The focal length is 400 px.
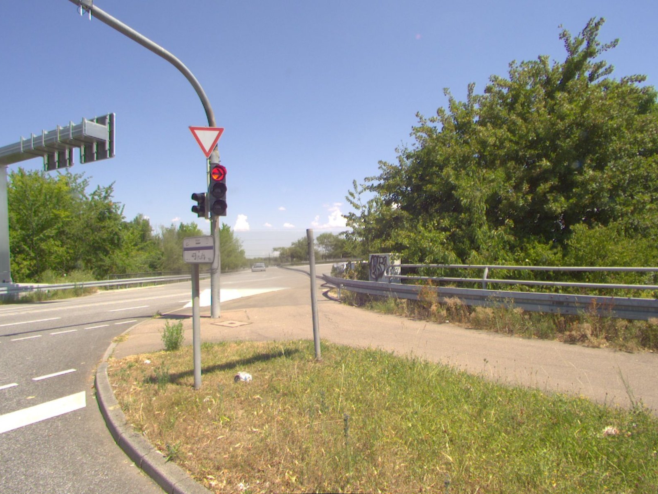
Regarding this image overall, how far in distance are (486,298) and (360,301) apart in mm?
4240

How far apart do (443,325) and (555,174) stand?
4.45 meters

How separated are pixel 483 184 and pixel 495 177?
1.43 ft

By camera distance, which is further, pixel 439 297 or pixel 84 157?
pixel 84 157

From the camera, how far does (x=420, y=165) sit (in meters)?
12.4

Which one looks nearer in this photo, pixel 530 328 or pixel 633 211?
pixel 530 328

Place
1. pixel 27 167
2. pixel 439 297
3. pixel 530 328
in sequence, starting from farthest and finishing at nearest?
pixel 27 167
pixel 439 297
pixel 530 328

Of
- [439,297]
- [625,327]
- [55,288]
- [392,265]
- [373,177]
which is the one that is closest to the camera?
[625,327]

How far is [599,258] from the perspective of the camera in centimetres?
765

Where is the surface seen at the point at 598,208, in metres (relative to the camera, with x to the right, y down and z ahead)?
(5.98, -0.81, 9.02)

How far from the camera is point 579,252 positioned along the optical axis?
8271mm

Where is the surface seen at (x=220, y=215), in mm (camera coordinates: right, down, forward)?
(-2539, -716, 9409)

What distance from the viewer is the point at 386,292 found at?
9.68m

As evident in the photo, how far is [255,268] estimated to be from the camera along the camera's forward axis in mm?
4603

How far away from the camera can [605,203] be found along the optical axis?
28.6 ft

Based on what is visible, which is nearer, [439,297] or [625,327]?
[625,327]

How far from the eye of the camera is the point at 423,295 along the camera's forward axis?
27.3 ft

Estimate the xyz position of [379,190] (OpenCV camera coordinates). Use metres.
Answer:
(1.50, -1.61, 12.06)

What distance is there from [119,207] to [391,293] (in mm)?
31525

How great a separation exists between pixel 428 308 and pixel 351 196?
11.5 meters

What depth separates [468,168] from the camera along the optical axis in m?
10.7

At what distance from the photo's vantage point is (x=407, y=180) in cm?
1208

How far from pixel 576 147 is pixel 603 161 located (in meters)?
0.84
